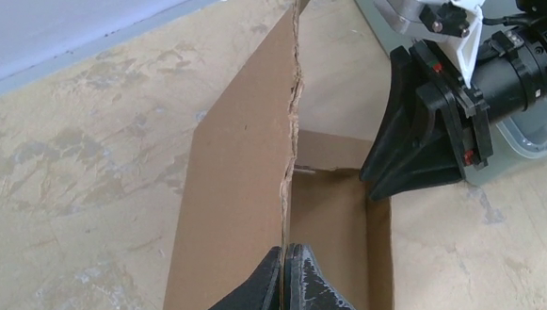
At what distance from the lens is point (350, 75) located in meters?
0.55

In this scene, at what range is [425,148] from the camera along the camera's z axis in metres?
0.30

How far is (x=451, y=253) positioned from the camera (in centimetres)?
43.3

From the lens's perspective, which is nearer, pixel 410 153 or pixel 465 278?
pixel 410 153

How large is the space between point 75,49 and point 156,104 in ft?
0.40

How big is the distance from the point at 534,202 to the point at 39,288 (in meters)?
0.56

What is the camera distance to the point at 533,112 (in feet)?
1.20

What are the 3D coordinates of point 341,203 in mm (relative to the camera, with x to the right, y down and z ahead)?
(75, 53, 441)

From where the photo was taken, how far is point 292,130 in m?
0.17

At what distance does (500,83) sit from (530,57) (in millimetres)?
26

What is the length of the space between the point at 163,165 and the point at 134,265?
110mm

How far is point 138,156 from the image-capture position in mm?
449

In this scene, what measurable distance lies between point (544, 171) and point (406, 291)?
27.3 cm

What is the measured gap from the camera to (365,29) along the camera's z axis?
1.945ft

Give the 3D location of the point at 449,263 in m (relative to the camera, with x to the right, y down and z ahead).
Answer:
(0.197, 0.121, 0.427)

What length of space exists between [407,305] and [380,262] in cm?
5.7

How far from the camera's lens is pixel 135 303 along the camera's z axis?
374 millimetres

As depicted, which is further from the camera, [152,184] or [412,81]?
[152,184]

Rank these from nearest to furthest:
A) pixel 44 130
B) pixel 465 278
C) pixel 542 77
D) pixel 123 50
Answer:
pixel 542 77, pixel 465 278, pixel 44 130, pixel 123 50

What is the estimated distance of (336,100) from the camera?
0.52m

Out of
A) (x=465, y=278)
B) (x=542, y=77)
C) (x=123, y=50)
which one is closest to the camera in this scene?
(x=542, y=77)

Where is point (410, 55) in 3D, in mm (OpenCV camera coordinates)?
(97, -70, 280)

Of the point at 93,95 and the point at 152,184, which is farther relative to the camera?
the point at 93,95
